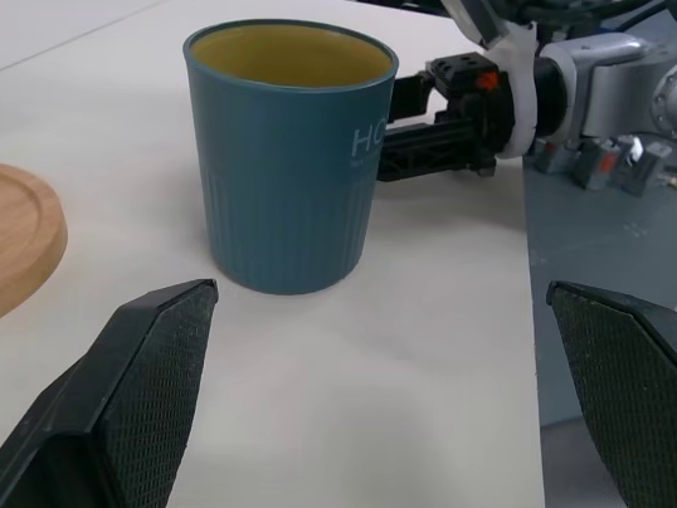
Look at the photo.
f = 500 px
With point (111,441) set to zero depth, point (432,71) sits at 24.5 centimetres.
The distance between the camera and point (496,152) comes out to 27.9 centimetres.
The distance separating point (432,297) and point (111,441) is roughly 18.1 centimetres.
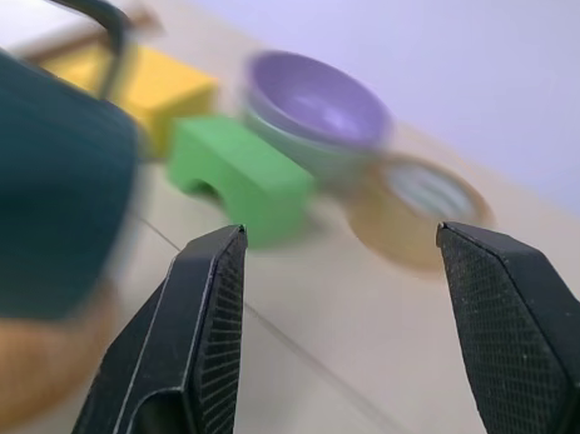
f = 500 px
With point (487,233) set to zero depth, point (282,188) sits at 23.9 centimetres.
The distance between the camera and point (191,259) comes out to 7.8 centimetres.
The distance separating point (282,188) and point (213,189) is roughly 7.5 centimetres.
